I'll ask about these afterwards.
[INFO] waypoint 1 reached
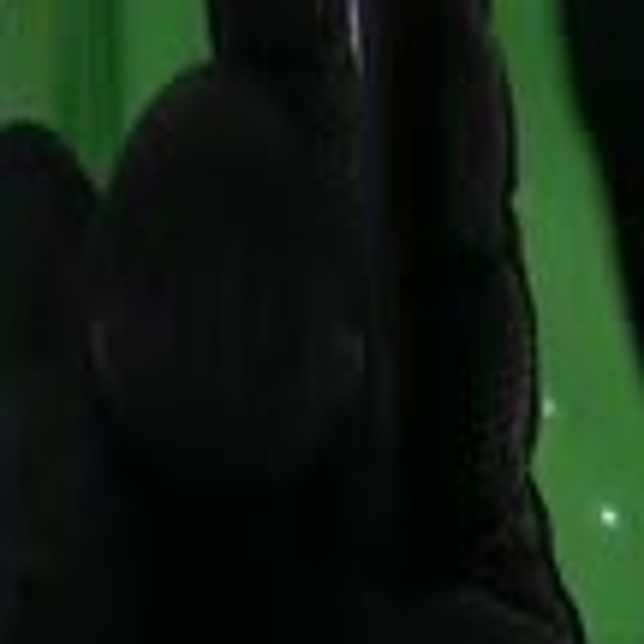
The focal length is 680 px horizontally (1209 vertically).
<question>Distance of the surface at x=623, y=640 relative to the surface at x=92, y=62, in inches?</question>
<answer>43.0 in</answer>
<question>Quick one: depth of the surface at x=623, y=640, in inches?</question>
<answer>46.8 in</answer>
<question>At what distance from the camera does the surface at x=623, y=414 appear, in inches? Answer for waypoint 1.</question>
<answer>45.1 in</answer>
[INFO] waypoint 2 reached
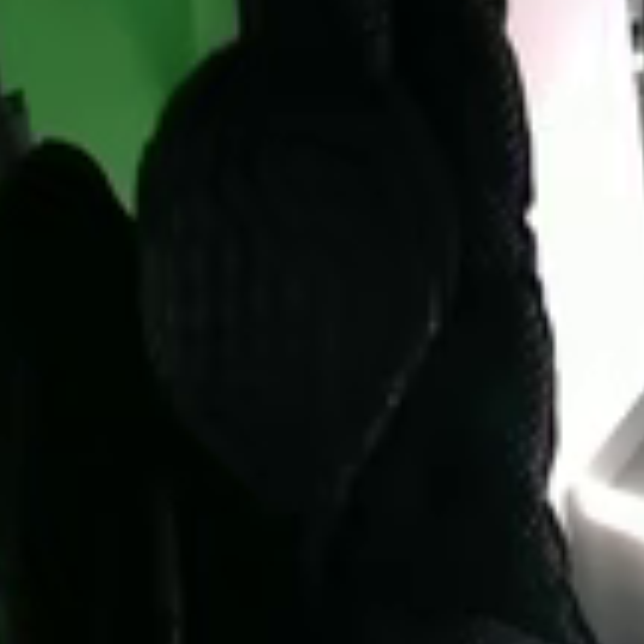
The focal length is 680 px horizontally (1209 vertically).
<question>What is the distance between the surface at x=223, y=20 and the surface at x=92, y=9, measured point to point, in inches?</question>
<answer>11.4 in</answer>
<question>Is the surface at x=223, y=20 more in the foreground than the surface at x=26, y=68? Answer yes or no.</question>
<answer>No</answer>
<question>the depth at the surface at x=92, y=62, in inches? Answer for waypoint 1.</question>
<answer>47.9 in</answer>
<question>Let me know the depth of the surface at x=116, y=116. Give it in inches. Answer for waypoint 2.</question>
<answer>48.5 in</answer>
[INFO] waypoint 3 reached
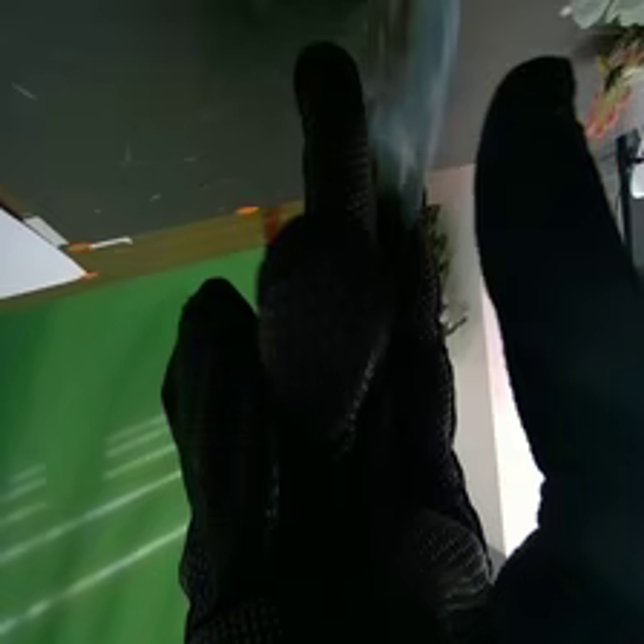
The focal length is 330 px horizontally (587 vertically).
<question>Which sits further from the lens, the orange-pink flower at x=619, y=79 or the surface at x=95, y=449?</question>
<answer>The surface at x=95, y=449</answer>
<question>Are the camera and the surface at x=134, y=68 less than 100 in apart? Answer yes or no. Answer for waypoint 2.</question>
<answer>Yes</answer>
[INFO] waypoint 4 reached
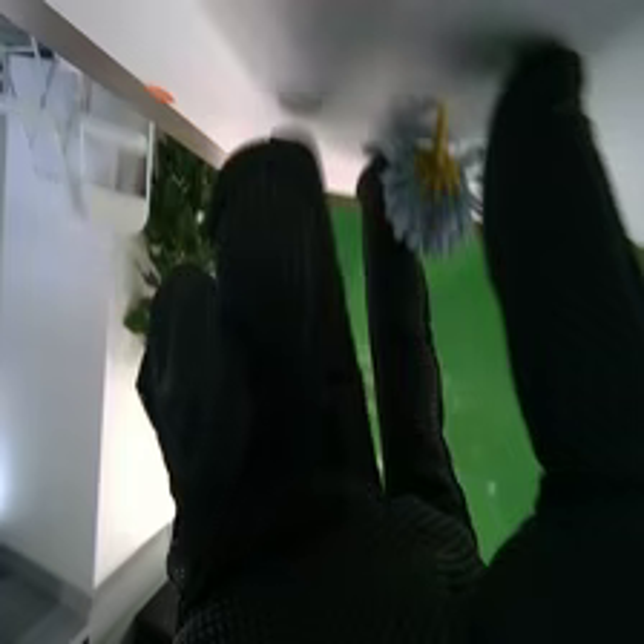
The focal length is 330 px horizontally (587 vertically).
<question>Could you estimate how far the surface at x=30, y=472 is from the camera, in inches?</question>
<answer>95.5 in</answer>
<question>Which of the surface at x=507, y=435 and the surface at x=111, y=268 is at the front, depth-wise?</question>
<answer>The surface at x=507, y=435</answer>
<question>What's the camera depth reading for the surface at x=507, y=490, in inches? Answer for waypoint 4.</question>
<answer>38.6 in</answer>
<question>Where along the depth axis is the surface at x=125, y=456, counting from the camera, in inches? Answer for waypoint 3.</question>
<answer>39.9 in</answer>
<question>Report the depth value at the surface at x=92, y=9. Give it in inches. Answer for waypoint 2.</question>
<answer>47.2 in</answer>
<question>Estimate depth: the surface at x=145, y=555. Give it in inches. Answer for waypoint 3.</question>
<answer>40.6 in</answer>
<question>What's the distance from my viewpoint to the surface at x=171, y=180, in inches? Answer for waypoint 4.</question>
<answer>91.6 in</answer>
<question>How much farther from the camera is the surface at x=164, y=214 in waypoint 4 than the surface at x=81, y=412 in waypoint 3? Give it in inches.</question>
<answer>55.0 in</answer>
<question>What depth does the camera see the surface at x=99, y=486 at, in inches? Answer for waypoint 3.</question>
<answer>38.6 in</answer>
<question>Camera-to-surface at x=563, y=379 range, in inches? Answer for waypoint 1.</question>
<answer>44.7 in</answer>
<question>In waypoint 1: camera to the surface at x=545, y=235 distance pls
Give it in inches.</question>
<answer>43.7 in</answer>
